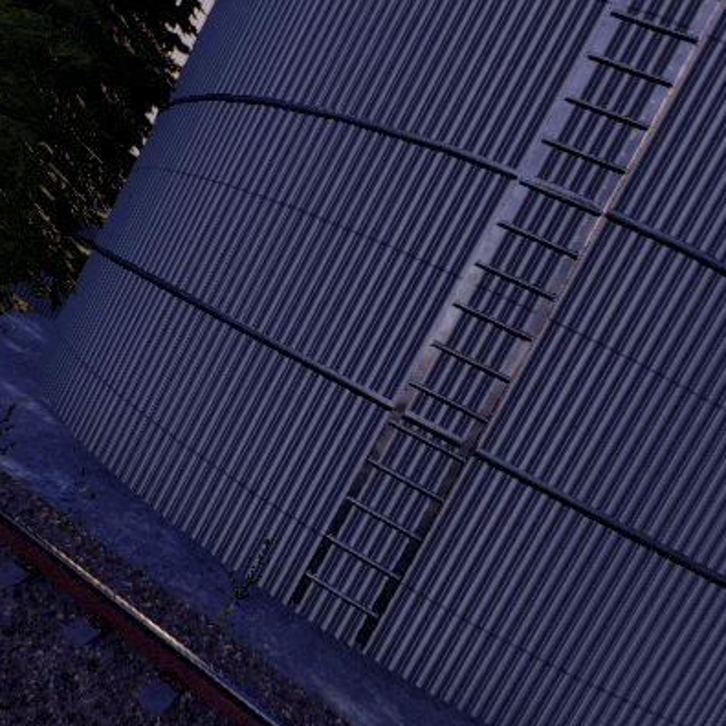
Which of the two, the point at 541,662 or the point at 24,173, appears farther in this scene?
the point at 24,173

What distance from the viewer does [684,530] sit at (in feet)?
24.4

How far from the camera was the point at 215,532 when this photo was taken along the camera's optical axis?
24.3 ft

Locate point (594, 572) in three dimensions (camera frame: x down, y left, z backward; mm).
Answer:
(2466, -2623, -7267)

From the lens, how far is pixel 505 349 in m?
7.20

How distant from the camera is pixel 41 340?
1403 centimetres

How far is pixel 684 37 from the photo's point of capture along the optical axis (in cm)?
696

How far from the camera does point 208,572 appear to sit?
6.78m

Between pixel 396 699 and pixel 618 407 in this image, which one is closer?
pixel 396 699

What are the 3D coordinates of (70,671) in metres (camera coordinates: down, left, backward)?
(2.16, 2.05, -3.77)

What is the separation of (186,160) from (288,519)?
6.05m

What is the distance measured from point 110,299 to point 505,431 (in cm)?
657

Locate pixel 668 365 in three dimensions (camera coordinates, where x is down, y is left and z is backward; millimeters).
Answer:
(50, -3376, -7282)

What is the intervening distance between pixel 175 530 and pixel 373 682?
3.05 metres

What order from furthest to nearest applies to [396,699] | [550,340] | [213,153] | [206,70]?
[206,70]
[213,153]
[550,340]
[396,699]

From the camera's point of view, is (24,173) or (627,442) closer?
(627,442)

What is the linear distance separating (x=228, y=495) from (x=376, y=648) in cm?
259

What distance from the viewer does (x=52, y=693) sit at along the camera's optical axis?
3.50 meters

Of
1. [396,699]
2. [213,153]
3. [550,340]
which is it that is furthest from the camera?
[213,153]

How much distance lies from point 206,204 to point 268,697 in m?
6.72

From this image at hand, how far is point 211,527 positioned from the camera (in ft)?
24.4

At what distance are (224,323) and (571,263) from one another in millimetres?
4345

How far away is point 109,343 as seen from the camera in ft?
29.7
